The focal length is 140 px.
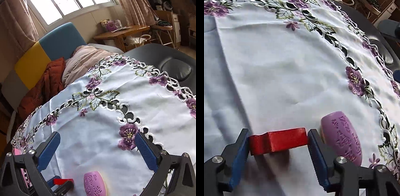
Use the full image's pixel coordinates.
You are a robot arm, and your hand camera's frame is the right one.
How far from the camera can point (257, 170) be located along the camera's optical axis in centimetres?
11.0

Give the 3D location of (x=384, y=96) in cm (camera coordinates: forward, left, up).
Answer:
(27.7, -18.1, 0.2)

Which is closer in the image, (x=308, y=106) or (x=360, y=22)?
(x=308, y=106)

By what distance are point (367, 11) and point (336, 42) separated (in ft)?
5.870

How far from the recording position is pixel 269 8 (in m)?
0.230

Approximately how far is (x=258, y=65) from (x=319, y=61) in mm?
101

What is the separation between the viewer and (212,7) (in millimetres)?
168

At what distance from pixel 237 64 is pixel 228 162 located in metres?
0.114

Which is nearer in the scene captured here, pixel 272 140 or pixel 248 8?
pixel 272 140

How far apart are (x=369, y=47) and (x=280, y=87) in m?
0.316

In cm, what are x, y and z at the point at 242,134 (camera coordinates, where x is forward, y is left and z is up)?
(10.1, 4.5, -2.9)

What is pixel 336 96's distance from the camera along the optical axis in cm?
20.0

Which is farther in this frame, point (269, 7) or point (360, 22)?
point (360, 22)

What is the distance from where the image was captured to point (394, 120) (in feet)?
0.837

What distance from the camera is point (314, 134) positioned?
10.9 centimetres

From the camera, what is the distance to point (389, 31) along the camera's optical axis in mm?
99

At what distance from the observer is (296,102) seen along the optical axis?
165 mm
